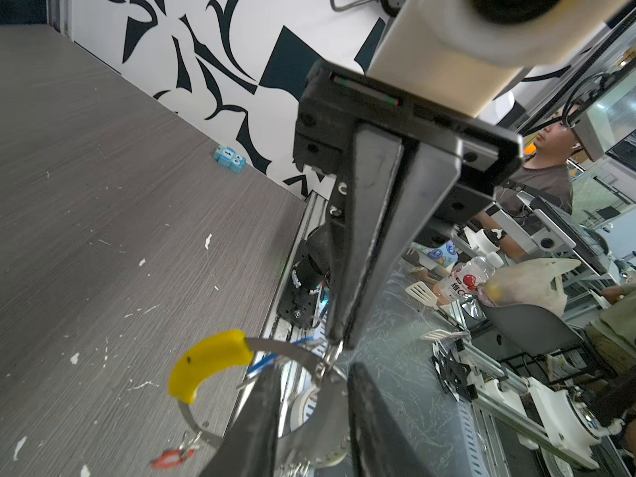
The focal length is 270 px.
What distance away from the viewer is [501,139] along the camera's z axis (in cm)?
11.6

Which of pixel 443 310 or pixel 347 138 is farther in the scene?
pixel 443 310

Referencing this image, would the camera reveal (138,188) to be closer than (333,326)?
No

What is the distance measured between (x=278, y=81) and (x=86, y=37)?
0.501m

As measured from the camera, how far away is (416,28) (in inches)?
3.42

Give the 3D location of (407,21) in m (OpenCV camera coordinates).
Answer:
(0.029, -0.067, 0.085)

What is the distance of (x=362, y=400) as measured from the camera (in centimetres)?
7.5

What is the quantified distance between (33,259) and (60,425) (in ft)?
0.622

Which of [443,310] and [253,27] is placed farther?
[443,310]

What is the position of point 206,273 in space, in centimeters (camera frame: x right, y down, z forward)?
(-18.8, 5.5, 44.8)

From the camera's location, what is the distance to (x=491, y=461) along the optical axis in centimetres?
55.5

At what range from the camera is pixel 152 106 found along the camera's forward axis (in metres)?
0.614

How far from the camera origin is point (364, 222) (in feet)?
0.327

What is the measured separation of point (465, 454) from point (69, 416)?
631 millimetres

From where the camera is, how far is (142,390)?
0.316 meters

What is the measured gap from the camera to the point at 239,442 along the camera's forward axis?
6.3cm

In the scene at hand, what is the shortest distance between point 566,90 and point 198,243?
0.758 m
